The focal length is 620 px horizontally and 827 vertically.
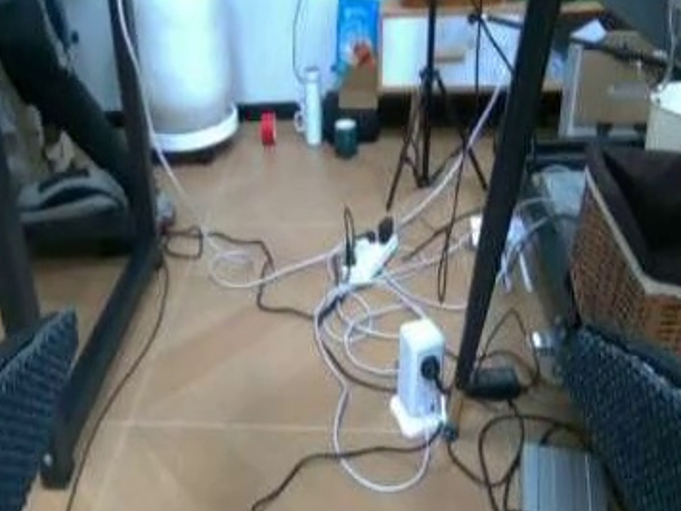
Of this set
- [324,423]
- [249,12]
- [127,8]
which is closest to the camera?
[324,423]

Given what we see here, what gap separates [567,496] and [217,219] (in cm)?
129.0

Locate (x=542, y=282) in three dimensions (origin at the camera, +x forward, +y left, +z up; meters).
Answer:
(1.582, -0.492, -0.054)

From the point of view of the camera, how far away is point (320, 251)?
6.013 ft

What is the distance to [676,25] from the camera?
0.318 m

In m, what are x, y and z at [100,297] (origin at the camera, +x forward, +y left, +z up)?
(1.663, 0.667, -0.087)

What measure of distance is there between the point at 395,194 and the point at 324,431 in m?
0.905

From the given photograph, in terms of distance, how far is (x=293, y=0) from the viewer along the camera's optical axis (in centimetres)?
256.5

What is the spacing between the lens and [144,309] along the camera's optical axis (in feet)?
5.308

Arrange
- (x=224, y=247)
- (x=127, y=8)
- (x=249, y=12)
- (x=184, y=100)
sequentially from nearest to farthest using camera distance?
(x=127, y=8), (x=224, y=247), (x=184, y=100), (x=249, y=12)

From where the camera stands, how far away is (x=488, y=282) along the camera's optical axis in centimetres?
109.3

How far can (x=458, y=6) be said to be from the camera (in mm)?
2245

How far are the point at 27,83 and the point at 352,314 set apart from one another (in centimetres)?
104.9

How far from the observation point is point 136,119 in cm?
160.3

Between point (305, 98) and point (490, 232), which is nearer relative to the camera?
point (490, 232)

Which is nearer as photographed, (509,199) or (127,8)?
(509,199)

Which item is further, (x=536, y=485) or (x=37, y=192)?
(x=37, y=192)

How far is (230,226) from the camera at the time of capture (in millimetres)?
1978

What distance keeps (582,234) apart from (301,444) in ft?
2.164

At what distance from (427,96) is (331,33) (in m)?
0.691

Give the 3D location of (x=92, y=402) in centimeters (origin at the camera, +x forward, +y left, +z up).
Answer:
(128.7, 54.0, -24.0)

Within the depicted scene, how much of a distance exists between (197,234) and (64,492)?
0.895 metres

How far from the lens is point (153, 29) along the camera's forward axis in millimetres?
2165
